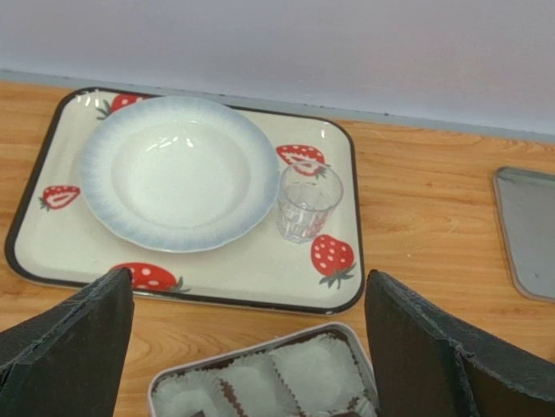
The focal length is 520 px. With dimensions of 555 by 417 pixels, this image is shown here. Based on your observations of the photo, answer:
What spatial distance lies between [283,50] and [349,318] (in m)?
0.332

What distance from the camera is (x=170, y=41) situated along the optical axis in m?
0.627

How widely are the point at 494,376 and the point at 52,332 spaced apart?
75 millimetres

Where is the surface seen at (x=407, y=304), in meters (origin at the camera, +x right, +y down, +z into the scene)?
(0.028, 0.021, 0.113)

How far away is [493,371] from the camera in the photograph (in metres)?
0.079

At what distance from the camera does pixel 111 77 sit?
665mm

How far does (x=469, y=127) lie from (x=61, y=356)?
2.348 ft

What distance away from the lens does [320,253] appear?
554 mm

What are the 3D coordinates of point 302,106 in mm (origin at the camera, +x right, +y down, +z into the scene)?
(33, -136, 699)

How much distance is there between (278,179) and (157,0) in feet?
0.816

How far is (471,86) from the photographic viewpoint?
0.686 metres

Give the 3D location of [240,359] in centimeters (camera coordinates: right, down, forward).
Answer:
(-3.2, 13.0, 44.0)

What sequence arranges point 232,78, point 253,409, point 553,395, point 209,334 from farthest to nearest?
point 232,78
point 209,334
point 253,409
point 553,395

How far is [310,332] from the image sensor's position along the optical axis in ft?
1.483

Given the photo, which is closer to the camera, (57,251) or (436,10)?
(57,251)

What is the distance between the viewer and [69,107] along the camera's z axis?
60.2 centimetres

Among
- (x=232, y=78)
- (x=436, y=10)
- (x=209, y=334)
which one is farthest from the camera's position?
(x=232, y=78)

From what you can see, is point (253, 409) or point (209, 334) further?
point (209, 334)

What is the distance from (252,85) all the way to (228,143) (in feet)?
0.421

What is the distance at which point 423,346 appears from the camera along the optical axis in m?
0.100

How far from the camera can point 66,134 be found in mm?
582

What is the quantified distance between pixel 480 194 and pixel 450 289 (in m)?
0.151

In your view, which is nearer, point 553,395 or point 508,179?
point 553,395
